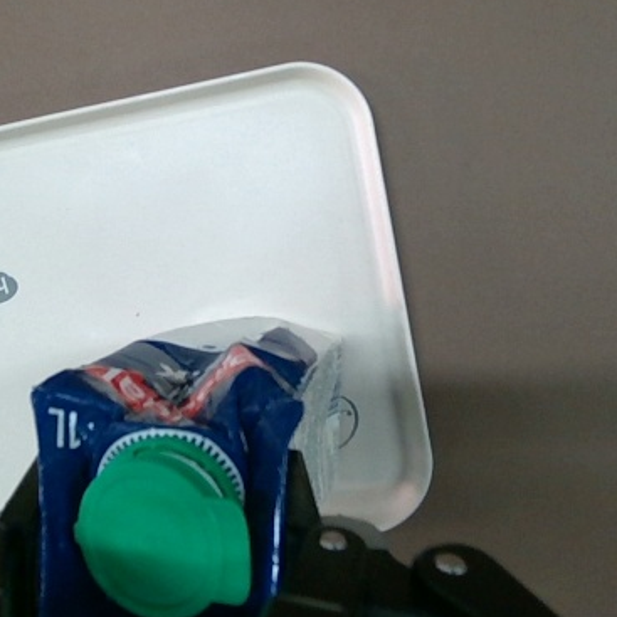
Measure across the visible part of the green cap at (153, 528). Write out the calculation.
True size ≈ 3.0 cm
Edge pixels: (80, 549), (241, 505)
Size in pixels = sqrt((241 - 80)^2 + (549 - 505)^2) = 167 px
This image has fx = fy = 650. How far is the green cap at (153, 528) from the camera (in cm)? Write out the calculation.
Distance from the camera = focal length * true size / size in pixels = 650 * 3.0 / 167 = 11.7 cm
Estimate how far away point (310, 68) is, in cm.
31.2
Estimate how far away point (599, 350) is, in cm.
29.3
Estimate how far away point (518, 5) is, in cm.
30.2
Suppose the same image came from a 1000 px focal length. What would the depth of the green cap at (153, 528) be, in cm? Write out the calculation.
Distance from the camera = focal length * true size / size in pixels = 1000 * 3.0 / 167 = 18.0 cm
